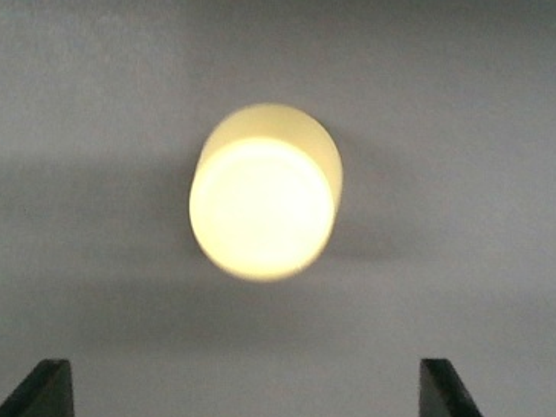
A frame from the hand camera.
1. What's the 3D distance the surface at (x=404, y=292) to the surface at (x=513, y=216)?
2.8 inches
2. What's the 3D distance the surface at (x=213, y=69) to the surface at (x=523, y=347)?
8.9 inches
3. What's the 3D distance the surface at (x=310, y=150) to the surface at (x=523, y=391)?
7.8 inches
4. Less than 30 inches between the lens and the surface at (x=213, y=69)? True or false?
true
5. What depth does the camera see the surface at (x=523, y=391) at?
13.2 inches
